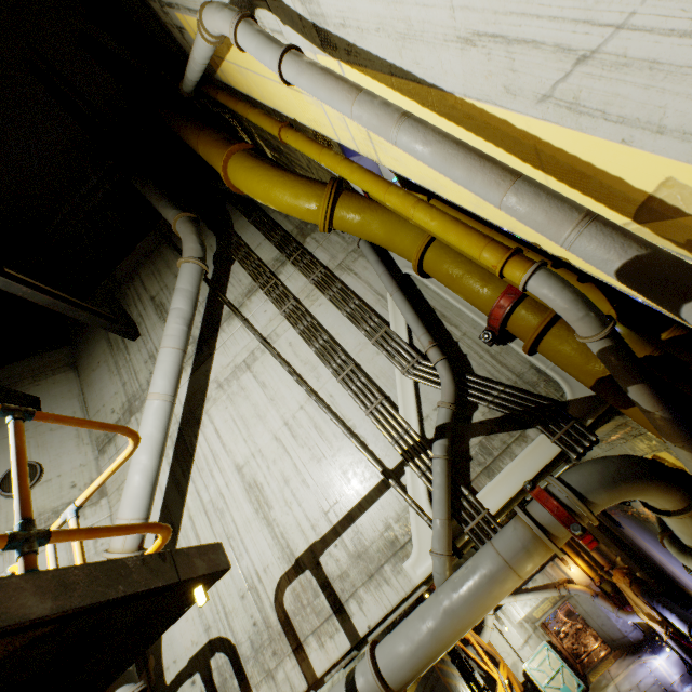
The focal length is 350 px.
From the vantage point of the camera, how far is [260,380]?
23.4 feet

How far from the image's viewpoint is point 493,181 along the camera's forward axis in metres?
2.28

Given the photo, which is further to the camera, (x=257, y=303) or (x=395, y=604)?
(x=257, y=303)

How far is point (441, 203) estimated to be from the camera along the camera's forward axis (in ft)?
14.8

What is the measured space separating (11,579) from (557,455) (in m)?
5.39

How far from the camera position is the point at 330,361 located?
6.43 m

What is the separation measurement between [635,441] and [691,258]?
424cm

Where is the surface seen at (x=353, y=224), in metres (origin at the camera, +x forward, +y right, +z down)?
(6.18, 0.13, -2.17)

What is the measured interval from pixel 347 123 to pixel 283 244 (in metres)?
4.01

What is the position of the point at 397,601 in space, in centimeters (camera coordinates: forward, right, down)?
(474, 70, 350)

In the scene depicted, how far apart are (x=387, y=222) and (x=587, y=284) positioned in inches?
132

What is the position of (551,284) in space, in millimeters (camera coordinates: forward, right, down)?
(3031, 1805, -535)

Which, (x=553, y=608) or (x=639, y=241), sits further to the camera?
(x=553, y=608)

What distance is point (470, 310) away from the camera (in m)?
5.70

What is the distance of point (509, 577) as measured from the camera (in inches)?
154

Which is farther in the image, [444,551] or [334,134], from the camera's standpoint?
[334,134]

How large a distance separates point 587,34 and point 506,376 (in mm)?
4220

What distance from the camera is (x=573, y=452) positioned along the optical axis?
4410mm

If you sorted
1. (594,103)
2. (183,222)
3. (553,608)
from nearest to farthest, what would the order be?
(594,103) → (183,222) → (553,608)

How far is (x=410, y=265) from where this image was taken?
21.4ft

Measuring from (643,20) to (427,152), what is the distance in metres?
1.25

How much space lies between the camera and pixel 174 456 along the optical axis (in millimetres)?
7355

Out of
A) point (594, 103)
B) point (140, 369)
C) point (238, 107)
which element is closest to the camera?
point (594, 103)
